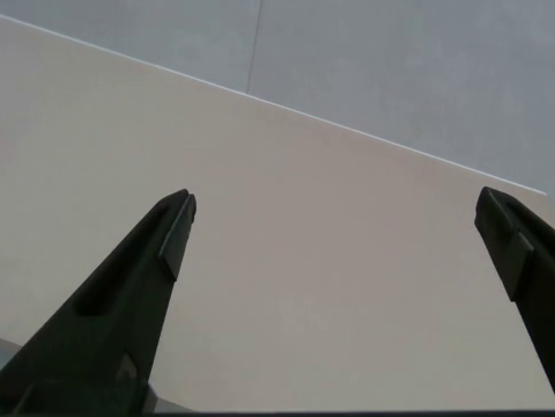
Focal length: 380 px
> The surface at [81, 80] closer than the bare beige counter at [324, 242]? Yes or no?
No
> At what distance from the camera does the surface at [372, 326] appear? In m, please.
It's 0.334 m away.
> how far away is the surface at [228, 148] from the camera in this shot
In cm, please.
Maybe 47.9 cm.
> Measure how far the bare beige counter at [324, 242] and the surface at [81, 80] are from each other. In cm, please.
That's roughly 40.5 cm.
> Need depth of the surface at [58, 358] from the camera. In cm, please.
About 6.4 cm from the camera.
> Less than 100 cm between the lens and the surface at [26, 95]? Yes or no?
Yes
